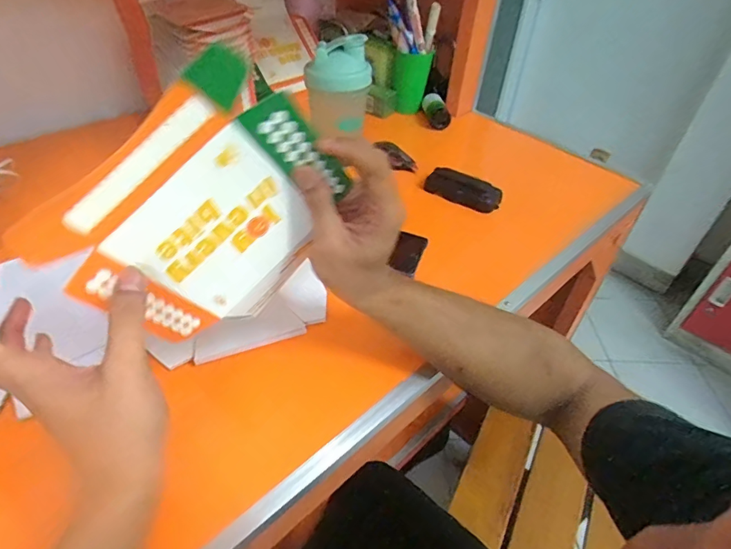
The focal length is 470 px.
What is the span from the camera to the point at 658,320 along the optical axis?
1.67 metres

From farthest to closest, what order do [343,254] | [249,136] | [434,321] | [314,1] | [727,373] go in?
[727,373]
[314,1]
[434,321]
[343,254]
[249,136]

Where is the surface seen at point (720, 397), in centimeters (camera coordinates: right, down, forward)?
(124.8, 43.1, 164.6)

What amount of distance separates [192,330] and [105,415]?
100 mm

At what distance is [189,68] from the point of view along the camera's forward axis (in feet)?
0.79

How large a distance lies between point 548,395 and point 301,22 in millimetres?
781

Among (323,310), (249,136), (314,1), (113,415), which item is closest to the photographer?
(113,415)

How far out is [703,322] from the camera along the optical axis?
1.53 meters

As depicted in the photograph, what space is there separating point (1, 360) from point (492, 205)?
0.56 metres

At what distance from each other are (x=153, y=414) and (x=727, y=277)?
1591mm

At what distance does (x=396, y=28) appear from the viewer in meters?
0.80

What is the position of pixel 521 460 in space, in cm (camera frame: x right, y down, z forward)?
(25.4, 30.4, 76.4)

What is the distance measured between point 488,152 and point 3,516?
954 mm

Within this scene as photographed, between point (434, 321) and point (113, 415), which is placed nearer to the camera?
point (113, 415)

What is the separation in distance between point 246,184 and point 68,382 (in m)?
0.15

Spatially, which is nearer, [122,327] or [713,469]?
[122,327]

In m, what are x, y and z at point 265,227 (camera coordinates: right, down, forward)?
(-0.070, -0.033, 0.330)

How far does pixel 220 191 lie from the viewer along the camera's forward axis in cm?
29.4

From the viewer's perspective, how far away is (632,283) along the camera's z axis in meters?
1.70

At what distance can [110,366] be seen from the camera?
260mm

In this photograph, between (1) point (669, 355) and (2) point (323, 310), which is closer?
(2) point (323, 310)

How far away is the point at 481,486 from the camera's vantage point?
79.8 cm

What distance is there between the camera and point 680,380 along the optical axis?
1671 mm
